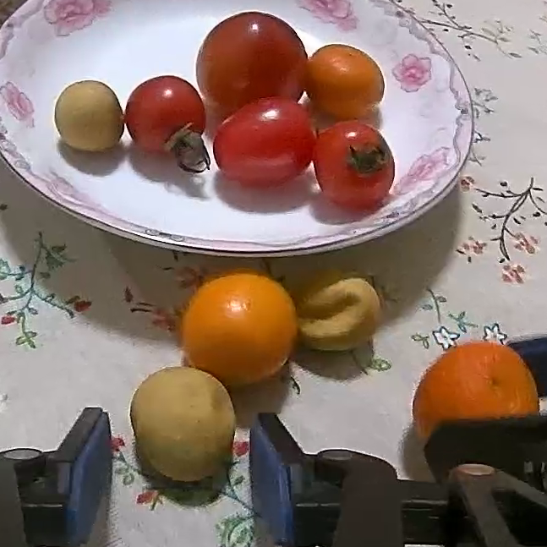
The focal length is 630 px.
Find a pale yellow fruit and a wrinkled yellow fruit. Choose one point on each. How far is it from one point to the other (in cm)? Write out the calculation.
Pale yellow fruit: at (183, 422), depth ≈ 15.4 cm
Wrinkled yellow fruit: at (339, 310), depth ≈ 17.9 cm
Offset in the image plane ≈ 5.2 cm
Depth offset = 17.9 − 15.4 = 2.5 cm
Straight-line distance = √(offset in the image plane² + depth offset²) = √(5.2² + 2.5²) = 5.8 cm
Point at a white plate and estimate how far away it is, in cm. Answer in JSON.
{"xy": [102, 2], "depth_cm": 26.3}
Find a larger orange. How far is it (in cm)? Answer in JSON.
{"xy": [239, 327], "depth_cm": 16.6}
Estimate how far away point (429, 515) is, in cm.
9.3
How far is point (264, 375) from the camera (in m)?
0.171
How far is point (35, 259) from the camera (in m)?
0.208
